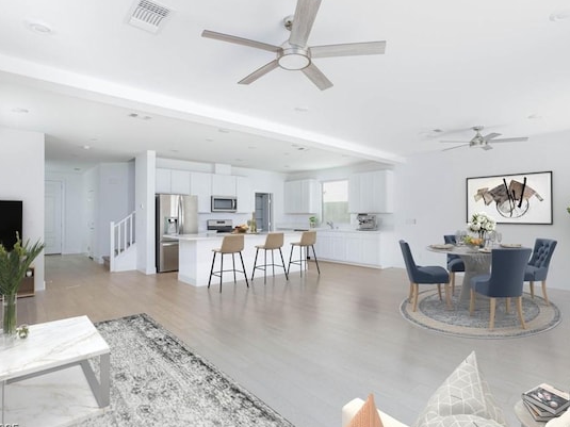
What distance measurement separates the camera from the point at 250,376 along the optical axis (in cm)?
264

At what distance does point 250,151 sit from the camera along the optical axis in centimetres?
714

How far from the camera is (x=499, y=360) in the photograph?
2805 millimetres

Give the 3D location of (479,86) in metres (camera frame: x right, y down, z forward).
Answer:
(2.17, -1.41, 3.59)

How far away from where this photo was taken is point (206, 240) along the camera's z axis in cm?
606

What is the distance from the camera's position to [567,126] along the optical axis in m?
5.07

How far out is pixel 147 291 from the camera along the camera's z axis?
557cm

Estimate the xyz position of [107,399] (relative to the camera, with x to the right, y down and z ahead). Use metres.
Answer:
(-1.16, 1.22, 2.21)

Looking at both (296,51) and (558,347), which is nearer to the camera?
(296,51)

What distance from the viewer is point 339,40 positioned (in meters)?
2.74

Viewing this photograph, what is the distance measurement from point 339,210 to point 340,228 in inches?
21.3

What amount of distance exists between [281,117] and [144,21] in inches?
101

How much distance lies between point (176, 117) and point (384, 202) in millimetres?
5391

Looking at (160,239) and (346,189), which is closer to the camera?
(160,239)

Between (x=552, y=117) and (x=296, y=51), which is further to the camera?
(x=552, y=117)

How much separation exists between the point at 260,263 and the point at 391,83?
444 centimetres

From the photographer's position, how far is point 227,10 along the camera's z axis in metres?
2.37

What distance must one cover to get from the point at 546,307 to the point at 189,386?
15.3 feet

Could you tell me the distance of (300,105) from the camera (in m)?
4.34

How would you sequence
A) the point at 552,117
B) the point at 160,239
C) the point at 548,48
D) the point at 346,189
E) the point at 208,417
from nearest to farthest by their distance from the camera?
the point at 208,417, the point at 548,48, the point at 552,117, the point at 160,239, the point at 346,189

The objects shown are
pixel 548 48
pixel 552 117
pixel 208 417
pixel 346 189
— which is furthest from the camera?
pixel 346 189

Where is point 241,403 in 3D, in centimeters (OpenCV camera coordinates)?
(-29, 129, 225)

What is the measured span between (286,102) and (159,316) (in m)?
3.12
